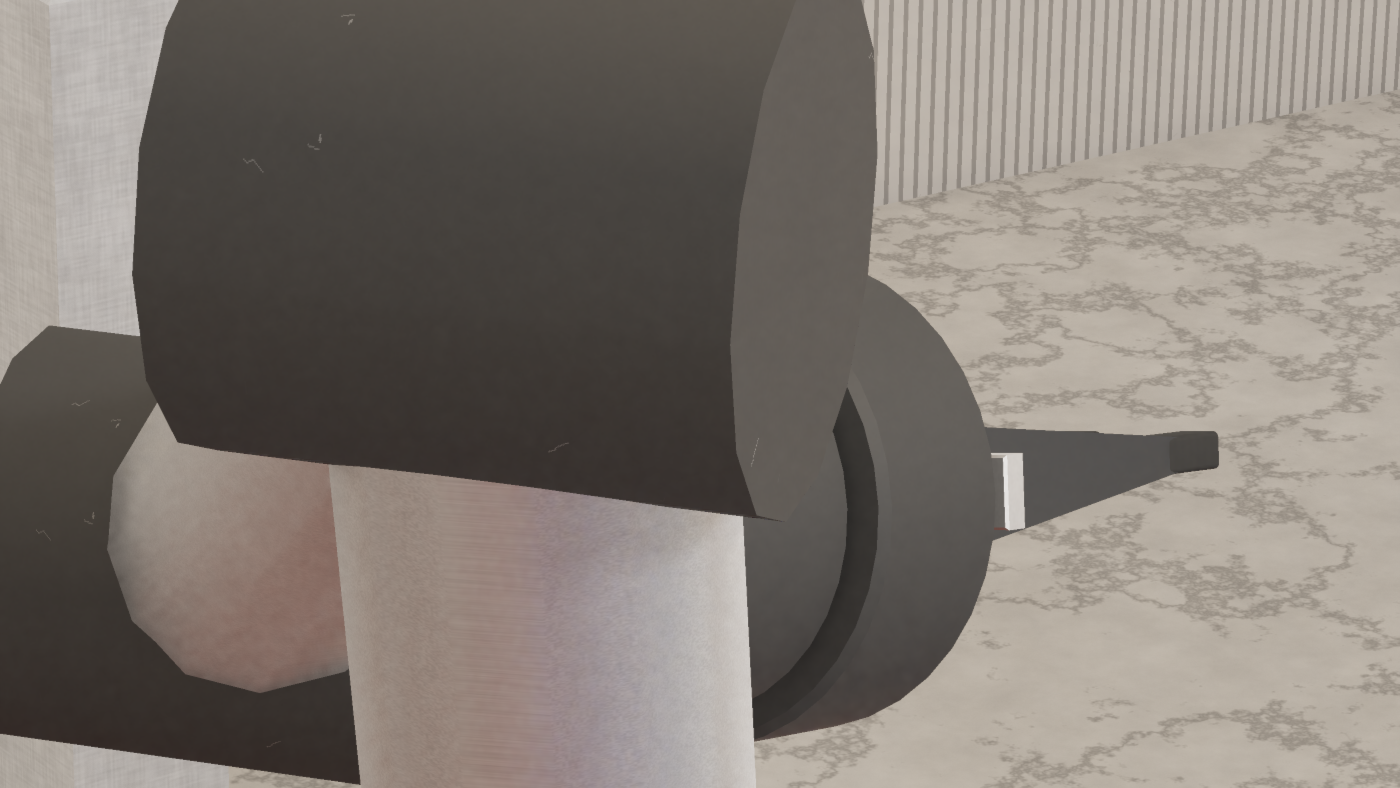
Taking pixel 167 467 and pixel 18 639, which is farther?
pixel 18 639

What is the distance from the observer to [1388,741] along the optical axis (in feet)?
12.504

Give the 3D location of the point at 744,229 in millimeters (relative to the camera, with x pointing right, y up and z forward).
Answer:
(5, 18, 577)

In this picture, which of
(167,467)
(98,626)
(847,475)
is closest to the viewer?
(167,467)

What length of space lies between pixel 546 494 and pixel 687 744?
0.044 meters

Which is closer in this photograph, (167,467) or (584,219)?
(584,219)

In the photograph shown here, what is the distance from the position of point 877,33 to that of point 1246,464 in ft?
2.233

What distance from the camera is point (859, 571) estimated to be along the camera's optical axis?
88.5cm

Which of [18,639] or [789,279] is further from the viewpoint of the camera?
[18,639]

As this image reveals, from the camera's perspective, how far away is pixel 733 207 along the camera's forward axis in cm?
57.5

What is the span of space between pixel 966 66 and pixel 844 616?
3.984 meters

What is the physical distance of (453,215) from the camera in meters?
0.583

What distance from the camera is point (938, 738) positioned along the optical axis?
380.5cm

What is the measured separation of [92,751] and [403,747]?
2.397m

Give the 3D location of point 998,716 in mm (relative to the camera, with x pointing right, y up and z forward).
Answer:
(214, -231, 3841)

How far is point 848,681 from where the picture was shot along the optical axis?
2.935 ft

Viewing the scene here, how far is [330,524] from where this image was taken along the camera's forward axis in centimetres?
67.6

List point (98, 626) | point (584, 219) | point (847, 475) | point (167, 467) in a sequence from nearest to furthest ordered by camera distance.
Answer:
1. point (584, 219)
2. point (167, 467)
3. point (98, 626)
4. point (847, 475)

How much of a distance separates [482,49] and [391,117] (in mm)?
12

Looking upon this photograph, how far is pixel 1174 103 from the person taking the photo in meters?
5.012

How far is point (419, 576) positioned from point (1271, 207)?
427.8 cm

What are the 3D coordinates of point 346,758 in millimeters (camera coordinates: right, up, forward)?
(-52, -54, 790)

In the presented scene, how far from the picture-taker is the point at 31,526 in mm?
787
